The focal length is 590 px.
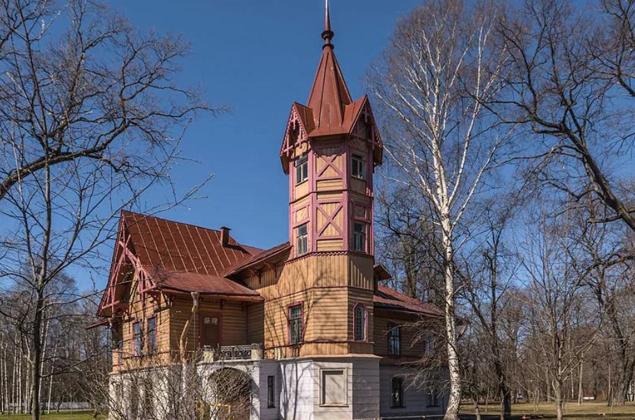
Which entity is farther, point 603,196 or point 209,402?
point 603,196

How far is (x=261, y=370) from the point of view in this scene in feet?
88.3

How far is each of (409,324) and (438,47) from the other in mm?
13382

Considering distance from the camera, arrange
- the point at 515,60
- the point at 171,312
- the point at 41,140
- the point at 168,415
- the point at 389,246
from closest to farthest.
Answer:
the point at 41,140
the point at 168,415
the point at 515,60
the point at 171,312
the point at 389,246

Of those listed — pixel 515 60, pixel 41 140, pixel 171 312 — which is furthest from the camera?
pixel 171 312

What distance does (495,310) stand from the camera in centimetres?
2840

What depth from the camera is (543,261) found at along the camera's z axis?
16082 millimetres

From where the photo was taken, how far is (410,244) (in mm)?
44780

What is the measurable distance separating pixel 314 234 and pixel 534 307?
508 inches

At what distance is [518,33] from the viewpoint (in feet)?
74.6

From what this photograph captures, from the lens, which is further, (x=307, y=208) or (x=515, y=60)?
(x=307, y=208)

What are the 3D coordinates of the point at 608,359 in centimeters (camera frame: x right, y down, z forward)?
(2446, 1249, 5089)

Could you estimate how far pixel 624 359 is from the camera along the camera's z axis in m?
47.4

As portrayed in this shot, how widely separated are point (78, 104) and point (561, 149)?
69.6 feet

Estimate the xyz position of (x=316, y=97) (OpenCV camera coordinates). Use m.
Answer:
(-0.04, -5.85, 30.30)

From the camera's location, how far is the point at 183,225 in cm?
3504

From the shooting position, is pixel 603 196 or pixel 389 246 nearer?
pixel 603 196

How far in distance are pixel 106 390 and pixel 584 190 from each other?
21.8 meters

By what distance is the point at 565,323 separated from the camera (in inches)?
611

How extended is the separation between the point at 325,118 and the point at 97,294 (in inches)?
934

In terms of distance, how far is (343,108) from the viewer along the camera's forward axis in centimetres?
2973

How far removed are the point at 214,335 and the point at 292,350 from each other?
4.45 m

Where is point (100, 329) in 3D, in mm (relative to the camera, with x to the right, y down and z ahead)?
(-14454, 7966, 38625)
